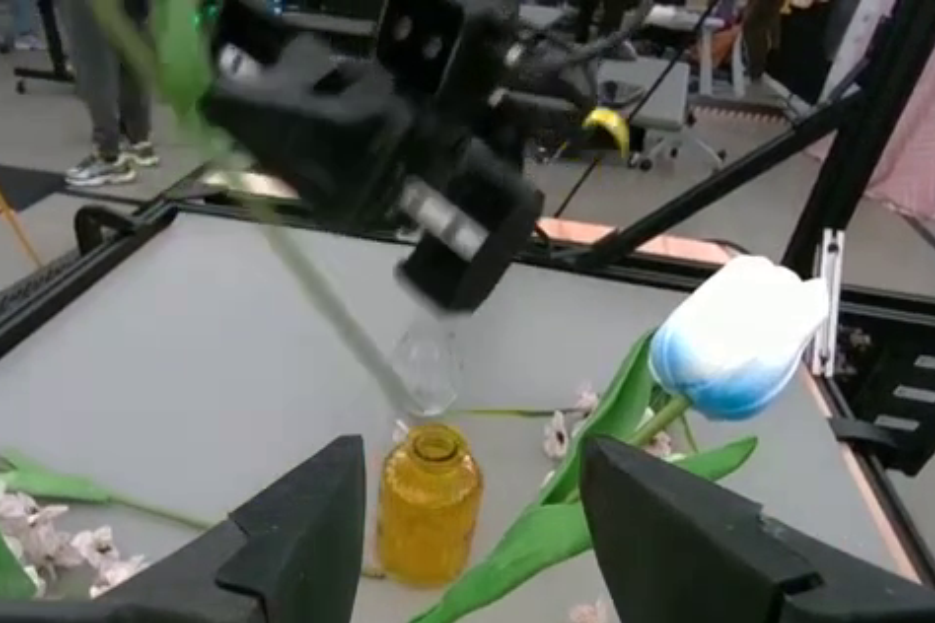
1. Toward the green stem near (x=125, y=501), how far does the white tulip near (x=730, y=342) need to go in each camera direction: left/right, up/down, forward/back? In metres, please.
left 0.273m; down 0.099m; forward 0.266m
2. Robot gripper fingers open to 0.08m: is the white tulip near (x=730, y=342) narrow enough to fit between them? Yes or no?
yes
